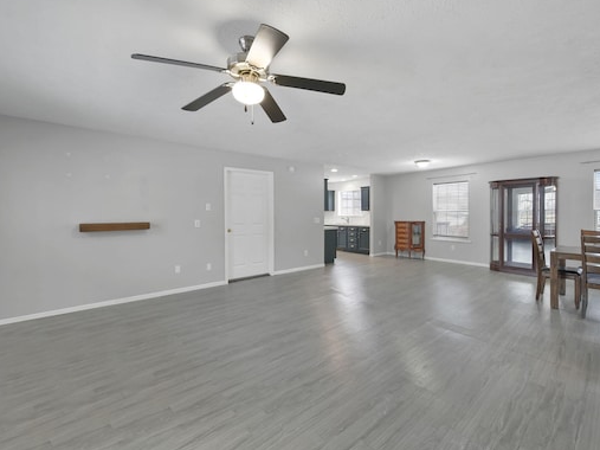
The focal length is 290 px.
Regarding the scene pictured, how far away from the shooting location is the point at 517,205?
5750mm

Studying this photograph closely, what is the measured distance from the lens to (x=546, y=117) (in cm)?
320

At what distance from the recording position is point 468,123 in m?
3.49

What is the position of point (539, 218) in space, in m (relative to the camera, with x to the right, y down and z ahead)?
(4.78, -0.13, 5.39)

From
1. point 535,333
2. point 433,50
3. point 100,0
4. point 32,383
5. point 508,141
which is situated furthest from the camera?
point 508,141

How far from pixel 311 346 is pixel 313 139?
295 centimetres

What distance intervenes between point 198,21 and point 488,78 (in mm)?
2287

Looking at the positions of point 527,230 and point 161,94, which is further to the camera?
point 527,230

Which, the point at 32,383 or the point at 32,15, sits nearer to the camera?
the point at 32,15

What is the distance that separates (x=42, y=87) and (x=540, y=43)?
4.05 metres

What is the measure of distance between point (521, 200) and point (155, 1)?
686 centimetres

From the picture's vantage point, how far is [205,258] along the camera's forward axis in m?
5.11

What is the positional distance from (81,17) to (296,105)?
5.90ft

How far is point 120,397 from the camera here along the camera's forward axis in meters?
2.12

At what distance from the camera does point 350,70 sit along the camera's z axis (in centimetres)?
226

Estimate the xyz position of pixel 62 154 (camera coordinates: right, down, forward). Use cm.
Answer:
(-304, -92, 392)

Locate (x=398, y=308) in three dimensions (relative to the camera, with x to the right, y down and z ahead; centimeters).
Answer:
(130, 109, 372)

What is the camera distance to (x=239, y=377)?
2296 millimetres

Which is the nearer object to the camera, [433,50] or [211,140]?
[433,50]

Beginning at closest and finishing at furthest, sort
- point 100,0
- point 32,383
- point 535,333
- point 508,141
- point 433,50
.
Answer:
point 100,0 < point 433,50 < point 32,383 < point 535,333 < point 508,141

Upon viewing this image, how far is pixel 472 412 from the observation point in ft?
5.76

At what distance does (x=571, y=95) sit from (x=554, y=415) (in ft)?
9.17

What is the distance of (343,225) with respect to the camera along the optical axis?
946cm
